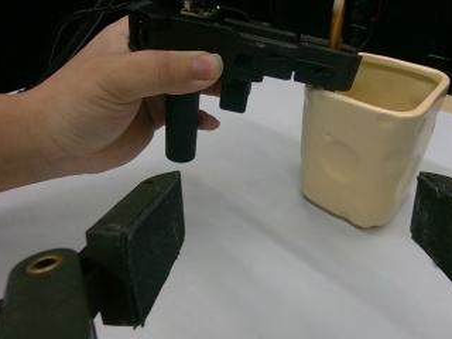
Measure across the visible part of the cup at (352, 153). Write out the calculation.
Physical size ≈ 12.9 cm
Endpoints: (332, 212), (387, 57)
Apparent size = √((387 − 332)² + (212 − 57)²) = 164 px
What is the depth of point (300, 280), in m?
0.22
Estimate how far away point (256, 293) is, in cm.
21.0
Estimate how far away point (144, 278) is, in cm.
7.0
